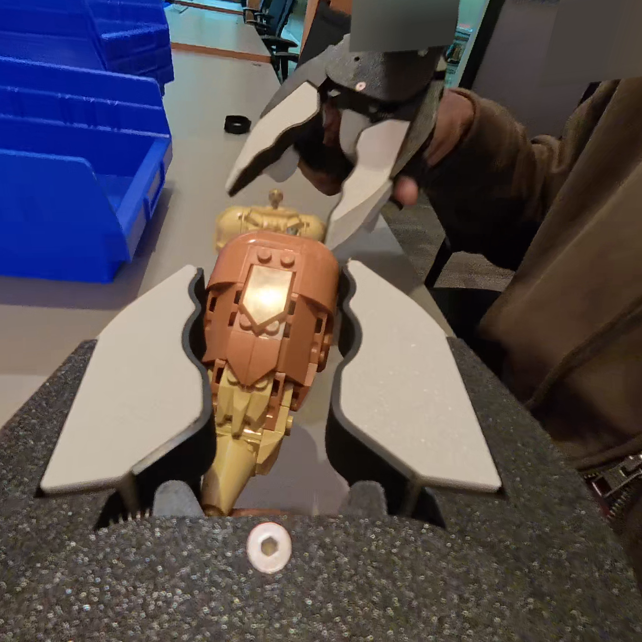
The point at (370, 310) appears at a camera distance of 10.4cm.
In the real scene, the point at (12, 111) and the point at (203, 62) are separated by 119.8cm, point to point.
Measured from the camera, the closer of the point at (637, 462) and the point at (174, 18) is the point at (637, 462).
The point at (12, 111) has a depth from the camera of 32.2cm.
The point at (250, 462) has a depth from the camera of 11.0cm.
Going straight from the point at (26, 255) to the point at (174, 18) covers 239.8cm.
